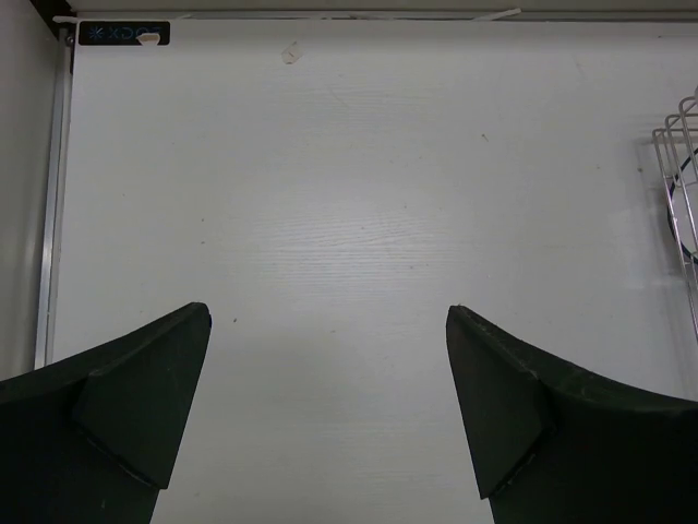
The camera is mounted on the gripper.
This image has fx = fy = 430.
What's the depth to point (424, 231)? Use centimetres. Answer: about 50.6 cm
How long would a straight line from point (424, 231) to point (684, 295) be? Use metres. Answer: about 0.326 m
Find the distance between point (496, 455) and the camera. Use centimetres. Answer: about 10.1 cm
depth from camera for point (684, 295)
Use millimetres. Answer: about 513 mm
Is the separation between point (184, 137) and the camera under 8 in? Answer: no
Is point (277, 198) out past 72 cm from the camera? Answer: no
